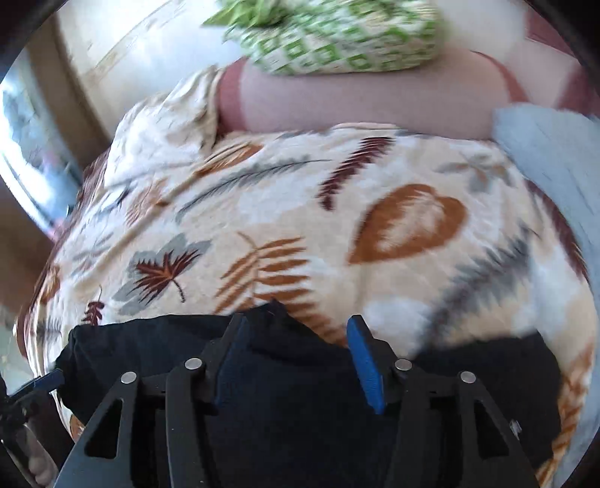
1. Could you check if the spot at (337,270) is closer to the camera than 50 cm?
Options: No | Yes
Yes
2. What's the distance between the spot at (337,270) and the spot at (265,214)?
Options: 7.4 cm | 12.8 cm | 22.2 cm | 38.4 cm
12.8 cm
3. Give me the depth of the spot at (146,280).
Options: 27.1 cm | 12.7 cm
27.1 cm
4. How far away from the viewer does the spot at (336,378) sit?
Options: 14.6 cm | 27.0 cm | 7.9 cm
14.6 cm
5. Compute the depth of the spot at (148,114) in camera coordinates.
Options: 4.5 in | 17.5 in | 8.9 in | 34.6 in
17.5 in
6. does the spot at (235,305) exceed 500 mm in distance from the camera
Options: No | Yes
No
